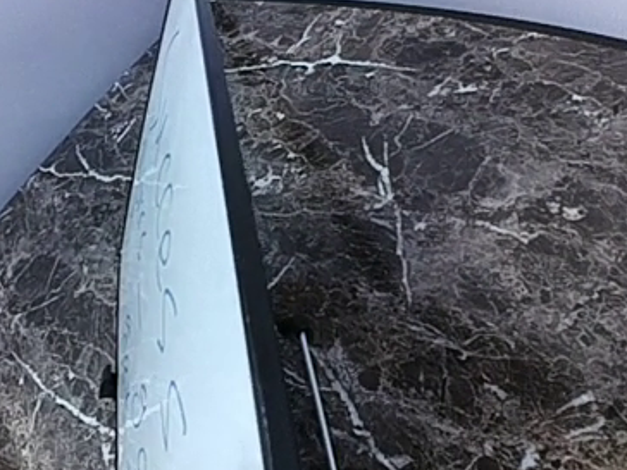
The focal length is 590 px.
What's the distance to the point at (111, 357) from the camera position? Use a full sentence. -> The picture puts the point at (111, 357) at a depth of 46.8 centimetres.
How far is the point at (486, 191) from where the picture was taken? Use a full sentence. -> In camera coordinates, the point at (486, 191) has a depth of 41.0 centimetres.
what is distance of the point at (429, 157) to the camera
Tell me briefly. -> The point at (429, 157) sits 45.2 centimetres from the camera.
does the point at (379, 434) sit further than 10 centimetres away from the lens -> Yes
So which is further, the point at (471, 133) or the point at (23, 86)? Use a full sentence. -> Of the point at (471, 133) and the point at (23, 86), the camera is farther from the point at (23, 86).
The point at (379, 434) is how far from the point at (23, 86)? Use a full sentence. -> The distance separating the point at (23, 86) and the point at (379, 434) is roughly 68.2 centimetres.
